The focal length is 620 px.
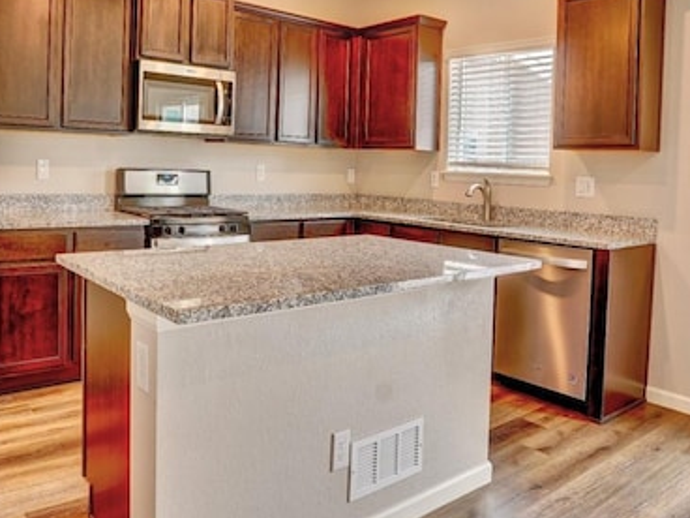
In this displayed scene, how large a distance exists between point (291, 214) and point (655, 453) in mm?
2615

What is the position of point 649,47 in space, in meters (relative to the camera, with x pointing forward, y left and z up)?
(3.49, -1.64, 1.16)

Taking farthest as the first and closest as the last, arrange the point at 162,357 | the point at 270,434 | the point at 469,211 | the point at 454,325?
the point at 469,211 > the point at 454,325 > the point at 270,434 > the point at 162,357

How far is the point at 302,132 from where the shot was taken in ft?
15.6

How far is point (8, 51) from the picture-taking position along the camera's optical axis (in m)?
3.17

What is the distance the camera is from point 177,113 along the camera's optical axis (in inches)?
153

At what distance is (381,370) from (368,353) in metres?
0.10

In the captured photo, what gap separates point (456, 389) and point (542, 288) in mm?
1346

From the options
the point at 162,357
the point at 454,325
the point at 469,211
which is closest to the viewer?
the point at 162,357

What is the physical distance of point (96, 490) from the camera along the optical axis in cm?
221

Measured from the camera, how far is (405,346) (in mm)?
2289

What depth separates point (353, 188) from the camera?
18.3 ft

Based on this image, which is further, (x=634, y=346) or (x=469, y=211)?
(x=469, y=211)

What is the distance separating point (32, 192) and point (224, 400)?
2605mm

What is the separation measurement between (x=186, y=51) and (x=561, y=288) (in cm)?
266

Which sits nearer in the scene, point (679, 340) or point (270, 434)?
point (270, 434)

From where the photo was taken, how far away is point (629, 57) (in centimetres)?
345

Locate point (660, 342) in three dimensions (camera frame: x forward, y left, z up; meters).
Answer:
(3.82, -1.76, -0.45)

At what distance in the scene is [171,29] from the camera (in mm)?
3734

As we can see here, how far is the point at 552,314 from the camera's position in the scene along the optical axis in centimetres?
364

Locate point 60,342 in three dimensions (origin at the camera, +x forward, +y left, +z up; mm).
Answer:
(3387, 1594, -466)

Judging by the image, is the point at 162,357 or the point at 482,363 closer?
the point at 162,357

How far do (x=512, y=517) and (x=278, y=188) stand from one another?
125 inches
